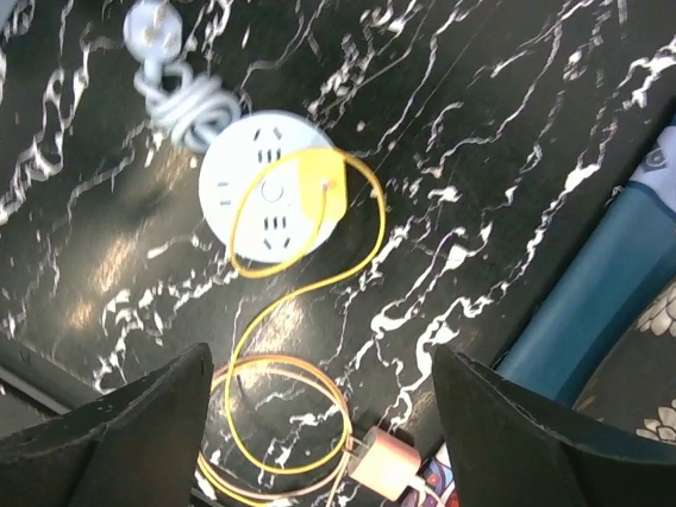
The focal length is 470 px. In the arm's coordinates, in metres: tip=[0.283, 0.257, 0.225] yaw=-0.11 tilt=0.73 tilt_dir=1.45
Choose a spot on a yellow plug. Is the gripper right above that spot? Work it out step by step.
Yellow plug: pixel (320, 166)
Going straight down, the gripper lands at: (323, 276)
Error right in the picture ≈ -0.001 m
Error up in the picture ≈ 0.077 m
Picture right, in the arm's axes = (cos(yaw), sin(yaw)) = (cos(-0.11), sin(-0.11)) = (0.994, -0.110)
Picture up, in the arm's axes = (-sin(yaw), cos(yaw)) = (0.110, 0.994)
Move = error right * picture right + error up * picture up = -0.001 * (0.994, -0.110) + 0.077 * (0.110, 0.994) = (0.007, 0.077) m
New position = tip + move = (0.283, 0.257) + (0.007, 0.077) = (0.290, 0.334) m
Length of the move = sqrt(0.007^2 + 0.077^2) = 0.077 m
Lined up (within 0.02 m)? 0.077 >= 0.02, so no
